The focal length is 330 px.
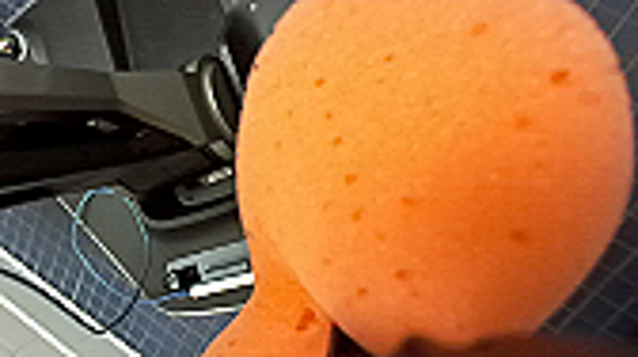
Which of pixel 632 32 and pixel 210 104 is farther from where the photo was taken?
pixel 632 32

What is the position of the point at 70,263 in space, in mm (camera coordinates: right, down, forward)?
(-657, 226, 903)

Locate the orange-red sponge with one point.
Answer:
(427, 172)

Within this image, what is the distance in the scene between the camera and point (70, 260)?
2.959 feet

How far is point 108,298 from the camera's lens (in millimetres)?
898

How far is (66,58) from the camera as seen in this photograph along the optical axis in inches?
20.01

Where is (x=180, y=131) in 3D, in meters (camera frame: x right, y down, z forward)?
(-0.118, -0.046, 0.302)

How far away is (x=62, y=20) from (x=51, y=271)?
2.424ft

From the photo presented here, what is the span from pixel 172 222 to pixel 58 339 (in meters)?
0.867

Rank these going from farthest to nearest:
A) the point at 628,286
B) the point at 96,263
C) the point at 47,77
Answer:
the point at 96,263
the point at 628,286
the point at 47,77

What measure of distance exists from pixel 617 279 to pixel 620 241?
0.078 meters

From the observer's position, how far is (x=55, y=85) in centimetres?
21.3

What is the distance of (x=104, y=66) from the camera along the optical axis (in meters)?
0.486

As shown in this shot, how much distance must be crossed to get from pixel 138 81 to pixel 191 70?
7.4 centimetres

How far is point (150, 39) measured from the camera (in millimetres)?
498

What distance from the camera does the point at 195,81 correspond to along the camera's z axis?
330 millimetres

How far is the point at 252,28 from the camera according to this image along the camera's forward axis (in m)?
0.407

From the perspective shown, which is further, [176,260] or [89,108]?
[176,260]
